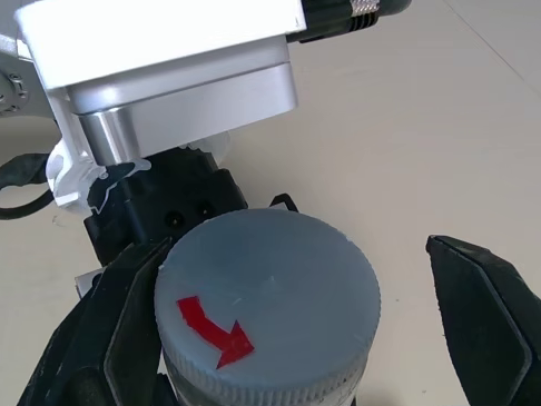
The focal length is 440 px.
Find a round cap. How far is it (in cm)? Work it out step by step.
Position in the image: (266, 301)
Edge pixels: (156, 309), (379, 309)
Apparent span = 379 − 156 = 223 px
Physical span ≈ 5.0 cm
Depth = focal length × physical span ÷ apparent span = 440 × 5.0 ÷ 223 = 9.9 cm
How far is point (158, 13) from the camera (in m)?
0.084
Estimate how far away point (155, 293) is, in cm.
10.2
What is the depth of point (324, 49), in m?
0.546
